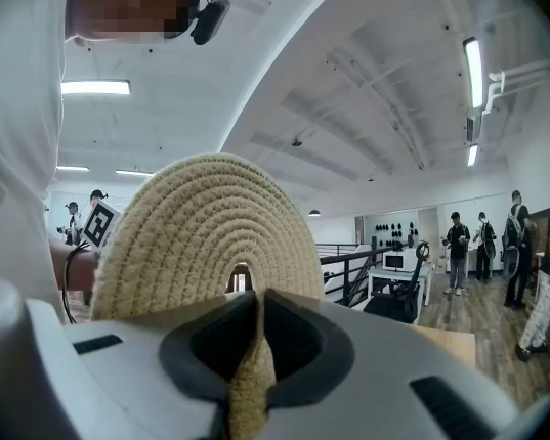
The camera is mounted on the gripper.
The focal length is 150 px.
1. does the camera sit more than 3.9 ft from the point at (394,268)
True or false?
true
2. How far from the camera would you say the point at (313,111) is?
8.4 ft from the camera.
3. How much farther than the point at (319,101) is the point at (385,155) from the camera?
Approximately 5.1 ft.
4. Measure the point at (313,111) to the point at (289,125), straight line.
Roughly 2.2 ft in a straight line.
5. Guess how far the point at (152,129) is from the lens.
Estimated at 8.5 ft.
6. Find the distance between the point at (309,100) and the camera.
Its depth is about 7.6 ft.
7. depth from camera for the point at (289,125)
The depth is 10.1 ft.
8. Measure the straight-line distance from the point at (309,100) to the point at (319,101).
Approximately 0.6 ft.
